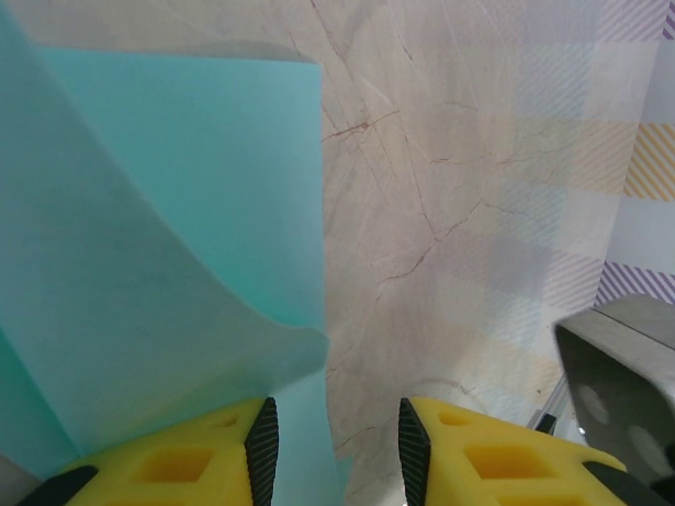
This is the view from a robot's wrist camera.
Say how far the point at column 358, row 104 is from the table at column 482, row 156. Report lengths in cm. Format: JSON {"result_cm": 7.8}
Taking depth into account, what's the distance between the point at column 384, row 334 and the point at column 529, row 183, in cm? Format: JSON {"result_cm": 12.5}
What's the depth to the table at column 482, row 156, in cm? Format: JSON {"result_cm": 15.8}
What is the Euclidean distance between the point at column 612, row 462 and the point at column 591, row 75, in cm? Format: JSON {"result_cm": 25.6}
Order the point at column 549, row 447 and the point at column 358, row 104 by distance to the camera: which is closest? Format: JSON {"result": "point at column 549, row 447"}
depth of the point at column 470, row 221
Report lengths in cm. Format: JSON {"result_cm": 16.3}
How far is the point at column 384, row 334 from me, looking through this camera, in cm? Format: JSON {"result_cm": 13.3}
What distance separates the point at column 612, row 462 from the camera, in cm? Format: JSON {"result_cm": 6.2}
